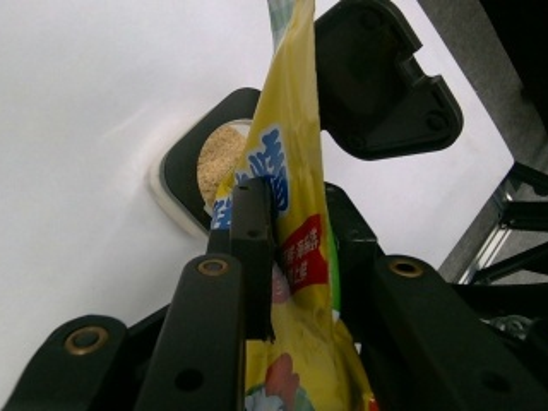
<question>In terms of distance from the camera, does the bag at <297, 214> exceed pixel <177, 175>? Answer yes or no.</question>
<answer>no</answer>
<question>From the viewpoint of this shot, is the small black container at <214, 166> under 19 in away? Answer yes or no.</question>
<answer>yes</answer>
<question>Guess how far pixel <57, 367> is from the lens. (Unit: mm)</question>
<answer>52 mm</answer>
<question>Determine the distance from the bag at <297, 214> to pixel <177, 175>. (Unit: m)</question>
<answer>0.104 m</answer>
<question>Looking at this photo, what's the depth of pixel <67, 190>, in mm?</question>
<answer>228 mm</answer>
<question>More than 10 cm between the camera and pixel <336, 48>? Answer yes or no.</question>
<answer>yes</answer>
